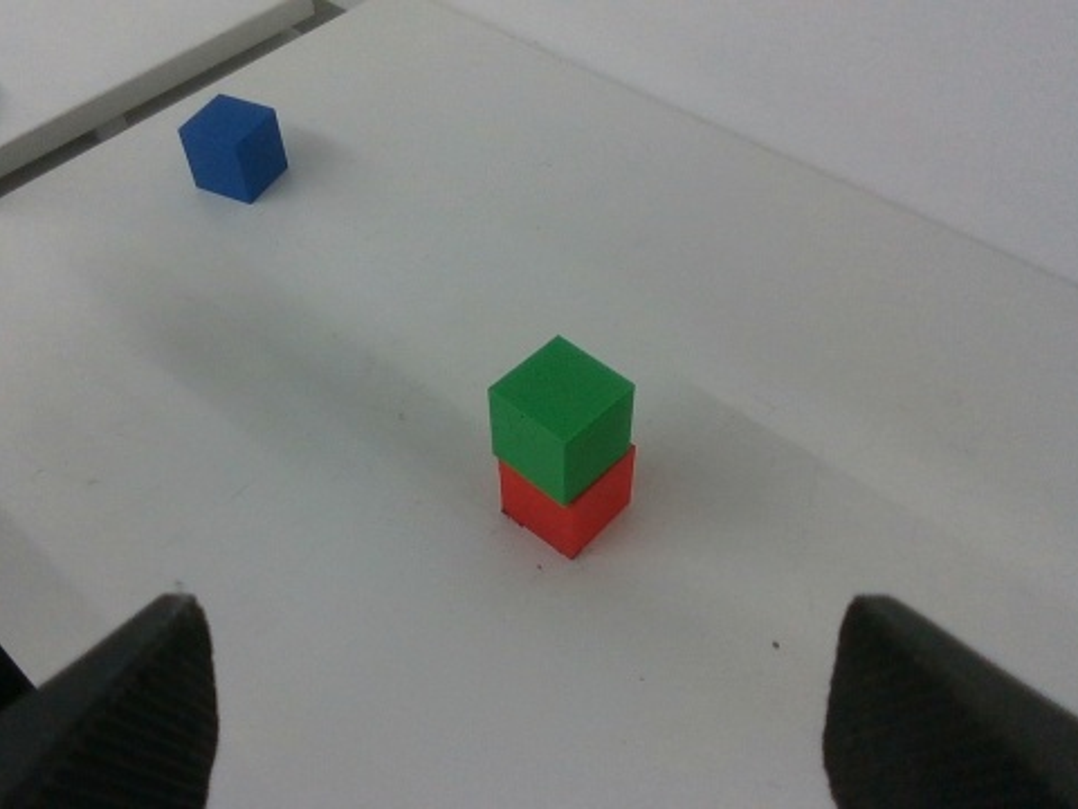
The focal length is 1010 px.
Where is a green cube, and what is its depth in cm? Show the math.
Position in the image: (562, 401)
Opposite edges: (507, 376), (616, 459)
Size in pixels = sqrt((616 - 507)^2 + (459 - 376)^2) = 137 px
Real size ≈ 6.8 cm
Depth = focal length * real size / size in pixels = 1010 * 6.8 / 137 = 50.1 cm
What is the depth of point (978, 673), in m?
0.096
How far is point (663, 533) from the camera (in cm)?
54.0
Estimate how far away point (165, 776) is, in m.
0.102
